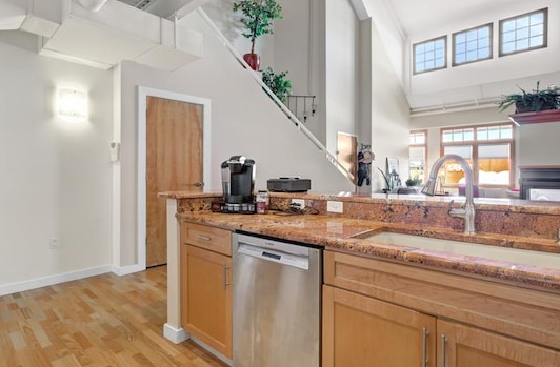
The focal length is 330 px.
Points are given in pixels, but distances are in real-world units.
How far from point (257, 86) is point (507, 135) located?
7.11 metres

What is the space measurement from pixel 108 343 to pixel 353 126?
6.68 meters

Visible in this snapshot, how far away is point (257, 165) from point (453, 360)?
3.89 meters

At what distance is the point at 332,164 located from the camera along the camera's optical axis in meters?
5.70

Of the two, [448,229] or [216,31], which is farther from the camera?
[216,31]

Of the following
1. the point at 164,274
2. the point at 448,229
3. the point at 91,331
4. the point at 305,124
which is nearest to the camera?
the point at 448,229

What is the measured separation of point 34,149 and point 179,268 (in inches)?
83.7

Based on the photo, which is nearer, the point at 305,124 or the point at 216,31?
the point at 216,31

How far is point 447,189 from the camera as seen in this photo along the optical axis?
9.19 metres

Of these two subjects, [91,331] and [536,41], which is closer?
[91,331]

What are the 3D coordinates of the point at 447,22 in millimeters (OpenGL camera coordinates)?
(4359, 4204, -8701)

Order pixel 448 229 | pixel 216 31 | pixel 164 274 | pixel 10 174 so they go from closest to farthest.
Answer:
pixel 448 229, pixel 10 174, pixel 164 274, pixel 216 31

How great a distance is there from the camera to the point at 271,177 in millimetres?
5076

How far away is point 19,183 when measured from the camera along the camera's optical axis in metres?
3.07

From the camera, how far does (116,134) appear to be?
3601mm

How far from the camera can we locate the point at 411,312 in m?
1.24

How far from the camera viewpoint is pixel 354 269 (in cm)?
139

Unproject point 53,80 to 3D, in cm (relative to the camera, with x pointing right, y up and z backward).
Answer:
(-227, 103, -322)

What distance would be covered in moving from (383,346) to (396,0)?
30.6ft

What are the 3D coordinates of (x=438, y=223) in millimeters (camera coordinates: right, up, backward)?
(812, -204, -1751)

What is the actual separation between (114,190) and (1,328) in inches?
64.7

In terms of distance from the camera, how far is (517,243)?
1450 millimetres

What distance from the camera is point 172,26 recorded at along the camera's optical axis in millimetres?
3122
